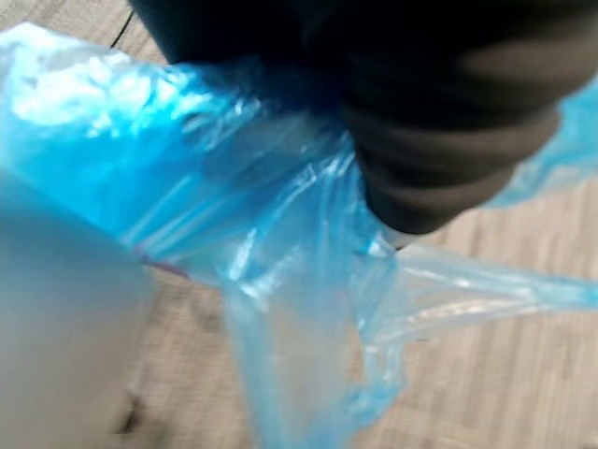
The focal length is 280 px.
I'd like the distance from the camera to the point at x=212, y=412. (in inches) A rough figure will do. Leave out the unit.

21

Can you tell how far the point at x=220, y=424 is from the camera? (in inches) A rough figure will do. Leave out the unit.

21

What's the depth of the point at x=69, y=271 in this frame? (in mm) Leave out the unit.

138

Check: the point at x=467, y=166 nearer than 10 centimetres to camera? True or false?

true

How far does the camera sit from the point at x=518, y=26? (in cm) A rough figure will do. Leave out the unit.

7

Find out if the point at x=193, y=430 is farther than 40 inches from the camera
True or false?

false

